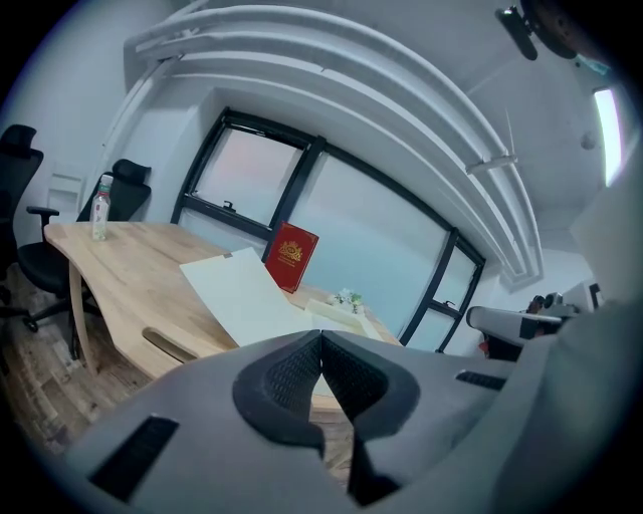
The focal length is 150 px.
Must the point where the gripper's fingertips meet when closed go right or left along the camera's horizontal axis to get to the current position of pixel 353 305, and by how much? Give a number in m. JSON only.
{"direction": "right", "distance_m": 0.140}

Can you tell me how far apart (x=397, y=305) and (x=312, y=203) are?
4.330 ft

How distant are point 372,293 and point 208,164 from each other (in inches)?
75.82

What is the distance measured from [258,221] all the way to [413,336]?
2091 millimetres

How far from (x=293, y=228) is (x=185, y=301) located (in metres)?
0.467

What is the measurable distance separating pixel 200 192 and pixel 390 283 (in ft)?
6.416

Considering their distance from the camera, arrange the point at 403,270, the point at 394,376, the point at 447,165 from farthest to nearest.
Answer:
the point at 403,270
the point at 447,165
the point at 394,376

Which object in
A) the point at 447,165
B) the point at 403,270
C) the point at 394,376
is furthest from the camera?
the point at 403,270

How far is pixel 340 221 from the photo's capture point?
1.269 meters

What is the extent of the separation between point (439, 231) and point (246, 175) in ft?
6.499

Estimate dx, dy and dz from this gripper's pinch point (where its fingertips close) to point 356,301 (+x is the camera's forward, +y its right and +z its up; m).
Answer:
(0.541, 0.155, -0.145)

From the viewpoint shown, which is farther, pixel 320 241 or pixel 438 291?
pixel 438 291

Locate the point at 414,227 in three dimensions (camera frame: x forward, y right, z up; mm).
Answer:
(1355, 943, 298)

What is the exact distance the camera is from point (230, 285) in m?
0.277

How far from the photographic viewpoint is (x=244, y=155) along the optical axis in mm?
1069

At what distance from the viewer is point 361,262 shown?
4.394ft

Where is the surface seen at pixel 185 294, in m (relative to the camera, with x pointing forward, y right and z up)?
(0.310, -0.344, -0.096)

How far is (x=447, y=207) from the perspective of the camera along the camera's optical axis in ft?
3.720

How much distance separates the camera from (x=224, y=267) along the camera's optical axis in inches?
11.45

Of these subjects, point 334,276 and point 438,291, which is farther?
point 438,291

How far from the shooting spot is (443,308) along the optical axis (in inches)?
59.25

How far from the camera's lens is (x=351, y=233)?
129.3 cm

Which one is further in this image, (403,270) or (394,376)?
(403,270)

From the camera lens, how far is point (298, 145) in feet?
3.507

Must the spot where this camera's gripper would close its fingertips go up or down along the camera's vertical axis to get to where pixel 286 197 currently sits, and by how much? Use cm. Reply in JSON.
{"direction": "up", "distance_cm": 51.1}

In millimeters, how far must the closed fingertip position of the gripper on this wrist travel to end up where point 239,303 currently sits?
234

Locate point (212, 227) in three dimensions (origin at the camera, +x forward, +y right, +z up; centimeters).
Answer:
(112.3, -90.7, 25.4)
